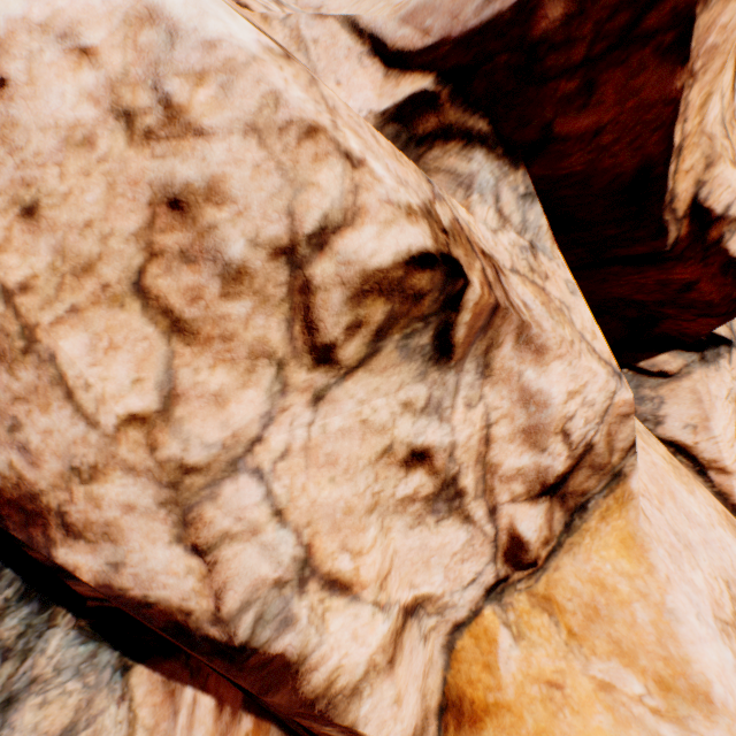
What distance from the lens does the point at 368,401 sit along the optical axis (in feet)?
14.0

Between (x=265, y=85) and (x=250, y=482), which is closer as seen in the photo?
(x=265, y=85)

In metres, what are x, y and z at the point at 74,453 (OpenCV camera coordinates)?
(-3.03, 0.88, 3.79)

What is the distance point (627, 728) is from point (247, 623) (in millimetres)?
5081

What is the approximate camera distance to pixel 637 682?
16.3 feet

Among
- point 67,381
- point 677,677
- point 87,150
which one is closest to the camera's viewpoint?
point 87,150

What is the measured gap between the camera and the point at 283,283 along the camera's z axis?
11.4 feet

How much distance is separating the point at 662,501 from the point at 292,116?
8.13m

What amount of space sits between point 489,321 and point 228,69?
140 inches

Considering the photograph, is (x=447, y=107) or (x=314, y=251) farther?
(x=447, y=107)

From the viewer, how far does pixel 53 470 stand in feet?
12.8

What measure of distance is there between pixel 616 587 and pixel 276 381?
603cm

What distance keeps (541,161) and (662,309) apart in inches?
190

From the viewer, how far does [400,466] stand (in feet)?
15.2

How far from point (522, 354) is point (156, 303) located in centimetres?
430

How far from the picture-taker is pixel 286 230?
11.2 feet

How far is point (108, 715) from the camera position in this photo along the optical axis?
7.88 meters

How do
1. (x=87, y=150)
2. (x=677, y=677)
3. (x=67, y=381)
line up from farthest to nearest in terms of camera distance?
(x=677, y=677)
(x=67, y=381)
(x=87, y=150)

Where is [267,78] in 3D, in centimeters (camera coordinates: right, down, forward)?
(-89, -257, 327)

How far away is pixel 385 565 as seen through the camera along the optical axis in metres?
4.72

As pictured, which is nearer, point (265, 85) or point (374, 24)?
point (265, 85)

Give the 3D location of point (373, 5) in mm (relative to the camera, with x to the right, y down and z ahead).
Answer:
(85, -5973, 6059)

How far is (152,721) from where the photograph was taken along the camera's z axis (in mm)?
7762
